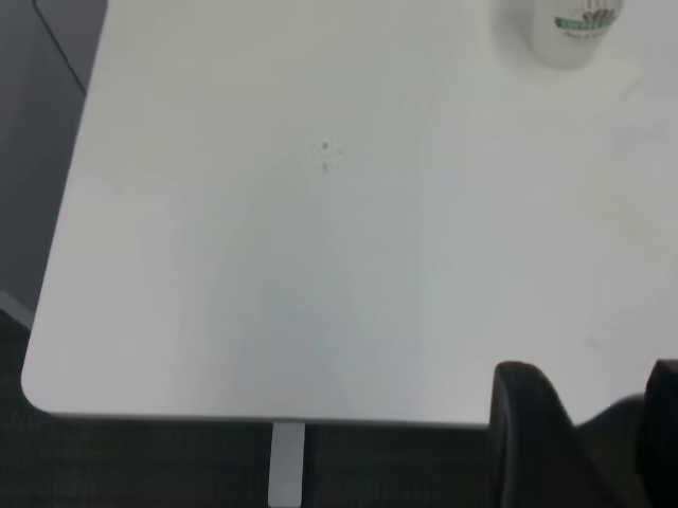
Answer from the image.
depth check: the spot at pixel (139, 268) vs the spot at pixel (50, 138), which is farther
Tell me briefly.
Answer:
The spot at pixel (50, 138), by depth.
depth check: the spot at pixel (214, 77) vs the spot at pixel (560, 460), which is farther
Tell me briefly.
Answer:
The spot at pixel (214, 77), by depth.
depth check: the spot at pixel (59, 112) vs the spot at pixel (248, 296), which is farther
Tell me briefly.
Answer:
The spot at pixel (59, 112), by depth.
Need depth of the spot at pixel (452, 452) from the camera. Tell me briefly.
Answer:
Estimated at 48.4 inches.
